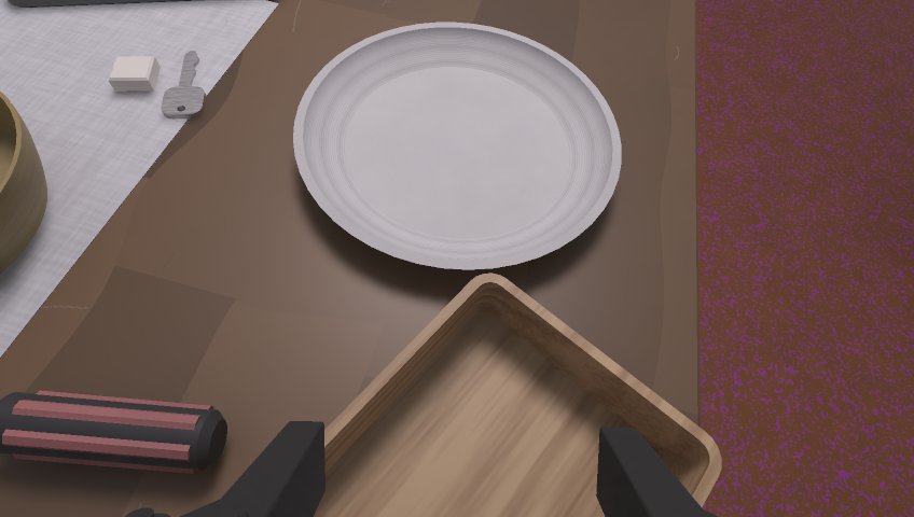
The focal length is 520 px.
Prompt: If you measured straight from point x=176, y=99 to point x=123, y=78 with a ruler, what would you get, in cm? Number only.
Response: 2.7

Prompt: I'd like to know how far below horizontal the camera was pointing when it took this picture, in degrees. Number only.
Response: 60

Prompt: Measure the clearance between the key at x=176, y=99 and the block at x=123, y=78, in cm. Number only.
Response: 0.7

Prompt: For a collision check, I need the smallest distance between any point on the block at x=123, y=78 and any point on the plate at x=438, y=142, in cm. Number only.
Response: 8.3

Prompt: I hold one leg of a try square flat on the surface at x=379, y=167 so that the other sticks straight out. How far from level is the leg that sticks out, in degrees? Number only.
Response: 90

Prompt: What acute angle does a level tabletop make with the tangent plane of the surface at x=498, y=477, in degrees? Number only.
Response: 0

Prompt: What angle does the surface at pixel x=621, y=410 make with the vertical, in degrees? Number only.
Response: 0

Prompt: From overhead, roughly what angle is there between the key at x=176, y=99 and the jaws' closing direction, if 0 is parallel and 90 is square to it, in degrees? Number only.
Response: 82

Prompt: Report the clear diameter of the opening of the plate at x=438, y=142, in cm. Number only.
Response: 15.1

